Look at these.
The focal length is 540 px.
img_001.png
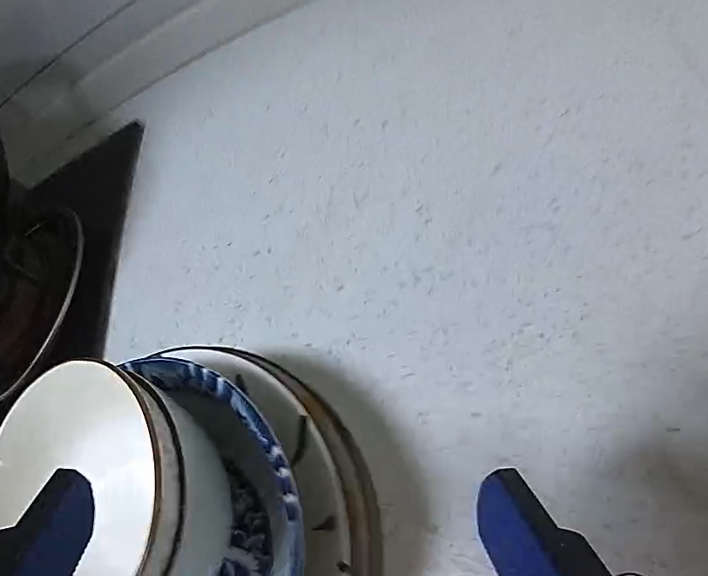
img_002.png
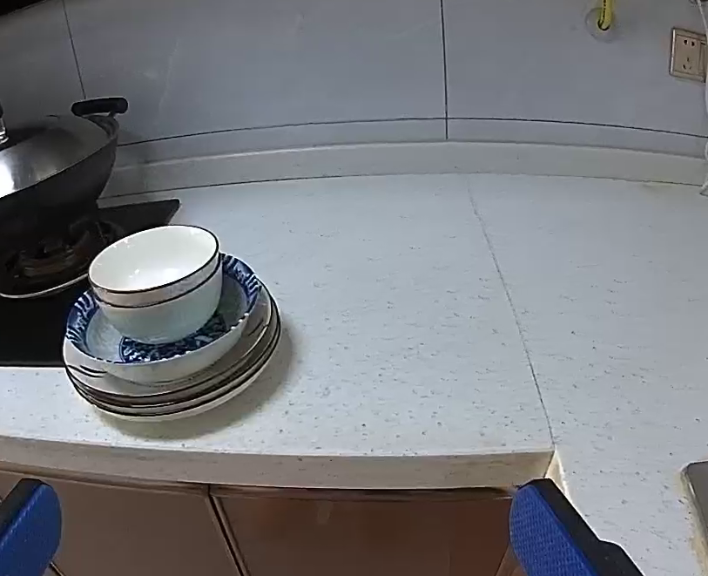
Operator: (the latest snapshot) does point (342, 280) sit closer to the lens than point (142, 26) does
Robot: yes
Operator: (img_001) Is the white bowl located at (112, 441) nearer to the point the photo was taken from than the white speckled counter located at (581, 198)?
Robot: yes
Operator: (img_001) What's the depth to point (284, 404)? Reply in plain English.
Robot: About 22.2 centimeters from the camera.
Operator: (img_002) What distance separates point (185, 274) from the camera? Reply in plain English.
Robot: That's 40.3 centimeters.
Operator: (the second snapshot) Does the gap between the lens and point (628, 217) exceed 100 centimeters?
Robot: no
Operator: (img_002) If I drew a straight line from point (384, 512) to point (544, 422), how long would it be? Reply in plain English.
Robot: 15.6 centimeters
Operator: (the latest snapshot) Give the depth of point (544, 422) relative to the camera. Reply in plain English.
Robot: That's 39.8 centimeters.
